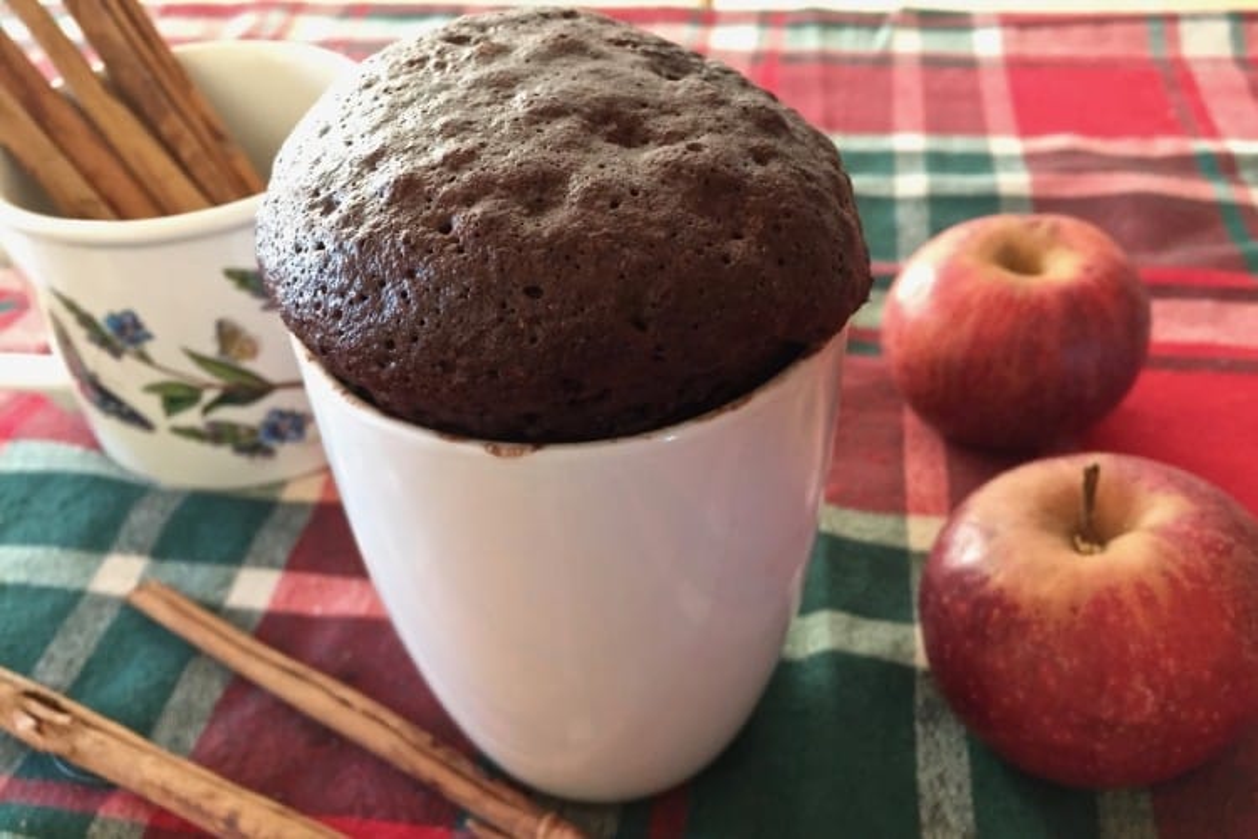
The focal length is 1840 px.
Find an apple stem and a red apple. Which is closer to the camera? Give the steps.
Apple stem: pixel (1089, 514), depth ≈ 36.2 cm
Red apple: pixel (1017, 329), depth ≈ 42.0 cm
Compare the depths: 36.2 < 42.0
Answer: apple stem
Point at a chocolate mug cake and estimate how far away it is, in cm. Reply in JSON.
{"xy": [559, 230], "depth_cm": 28.2}
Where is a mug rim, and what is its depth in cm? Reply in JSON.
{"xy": [581, 445], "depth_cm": 28.4}
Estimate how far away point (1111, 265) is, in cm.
42.6
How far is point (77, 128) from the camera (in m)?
0.39
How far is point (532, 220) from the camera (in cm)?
28.4
